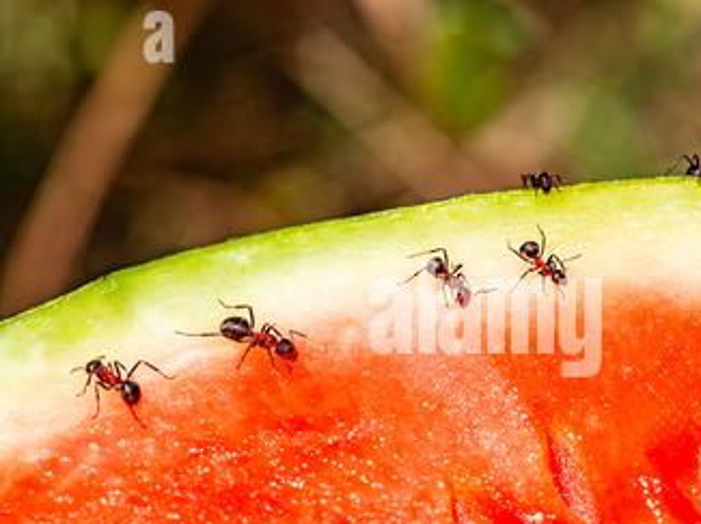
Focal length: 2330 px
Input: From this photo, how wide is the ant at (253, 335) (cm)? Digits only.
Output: 0.6
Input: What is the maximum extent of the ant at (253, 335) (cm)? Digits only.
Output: 1.1
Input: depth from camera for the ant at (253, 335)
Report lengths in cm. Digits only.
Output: 21.6
